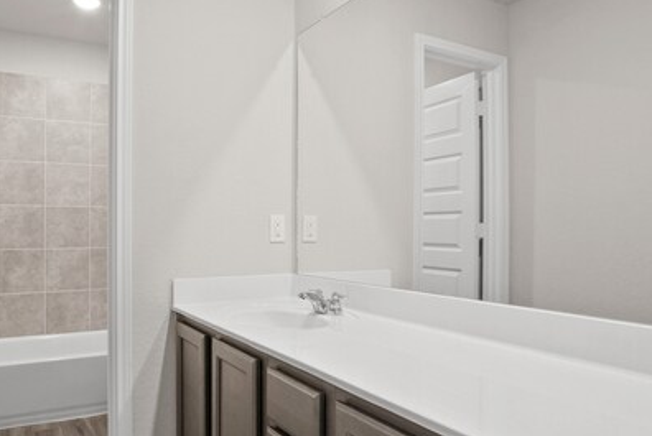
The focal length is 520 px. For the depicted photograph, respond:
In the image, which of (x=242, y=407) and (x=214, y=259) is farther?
(x=214, y=259)

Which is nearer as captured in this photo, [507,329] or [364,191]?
[507,329]

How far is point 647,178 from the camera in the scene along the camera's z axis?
1.11 meters

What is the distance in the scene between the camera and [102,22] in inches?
130

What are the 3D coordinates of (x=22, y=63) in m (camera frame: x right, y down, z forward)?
(-2.08, -1.06, 3.42)

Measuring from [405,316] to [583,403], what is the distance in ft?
2.54

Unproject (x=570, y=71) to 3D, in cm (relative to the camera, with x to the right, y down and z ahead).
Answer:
(56, -34, 127)

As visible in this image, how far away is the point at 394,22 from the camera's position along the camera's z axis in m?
1.84

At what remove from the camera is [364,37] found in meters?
2.00

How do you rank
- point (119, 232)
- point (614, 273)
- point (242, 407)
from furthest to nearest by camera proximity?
1. point (119, 232)
2. point (242, 407)
3. point (614, 273)

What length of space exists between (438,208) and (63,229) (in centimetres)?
290

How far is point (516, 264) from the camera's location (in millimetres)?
1385

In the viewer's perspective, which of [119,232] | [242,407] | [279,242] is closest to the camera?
[242,407]

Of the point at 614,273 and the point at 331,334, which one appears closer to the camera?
the point at 614,273

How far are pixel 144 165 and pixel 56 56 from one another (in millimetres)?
2193

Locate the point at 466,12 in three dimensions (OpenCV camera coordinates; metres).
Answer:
(0.39, -0.58, 1.53)

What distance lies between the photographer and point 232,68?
2188mm

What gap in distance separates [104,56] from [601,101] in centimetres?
352

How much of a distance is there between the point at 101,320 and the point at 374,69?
108 inches

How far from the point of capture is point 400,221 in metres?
1.79

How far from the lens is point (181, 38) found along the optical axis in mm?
2074

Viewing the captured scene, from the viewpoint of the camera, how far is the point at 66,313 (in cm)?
347

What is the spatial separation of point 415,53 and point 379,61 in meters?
0.23
